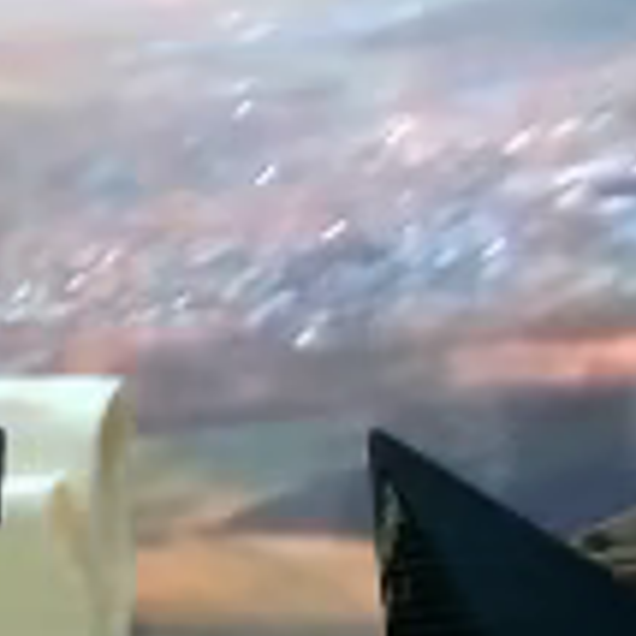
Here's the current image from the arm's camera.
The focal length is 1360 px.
Q1. Looking at this photo, what's the depth of the surface at (240, 484)?
(A) 1.70 m
(B) 0.17 m
(C) 0.36 m
(D) 0.79 m
A1. (C)

Q2. The surface at (407, 609) — depth?
(A) 0.32 m
(B) 0.15 m
A2. (B)

Q3. Estimate depth: the surface at (163, 38).
(A) 1.43 m
(B) 0.73 m
(C) 0.37 m
A3. (C)

Q4. Is the surface at (92, 514) nearer than 0.2 m to the camera or not?
(A) No
(B) Yes
A4. (A)

Q5. What's the spatial distance between the surface at (407, 609) and the surface at (240, 484)?
(A) 0.58 m
(B) 0.36 m
(C) 0.22 m
(D) 0.13 m
A5. (C)

Q6. Tell me how far it is between the surface at (395, 282) and the surface at (121, 98).
(A) 0.09 m
(B) 0.17 m
A6. (A)

Q7. Depth estimate for the surface at (121, 98), please.
(A) 0.37 m
(B) 0.22 m
A7. (A)

